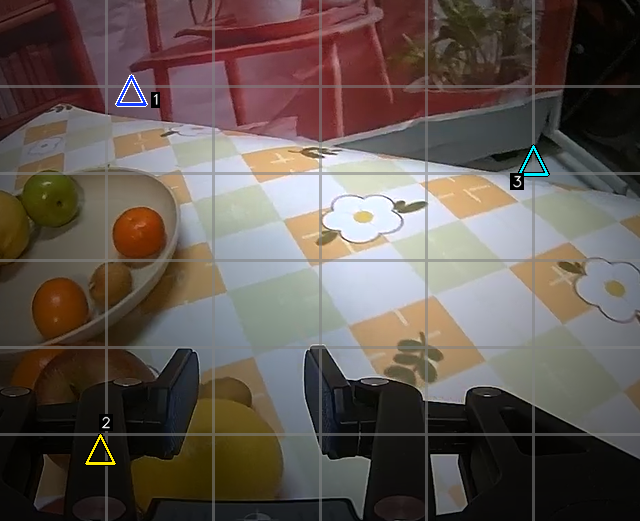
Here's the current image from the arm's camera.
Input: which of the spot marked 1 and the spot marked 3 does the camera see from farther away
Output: spot marked 3
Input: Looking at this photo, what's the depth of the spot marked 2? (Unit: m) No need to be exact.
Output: 0.07
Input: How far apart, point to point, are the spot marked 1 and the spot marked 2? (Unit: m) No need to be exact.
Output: 0.85
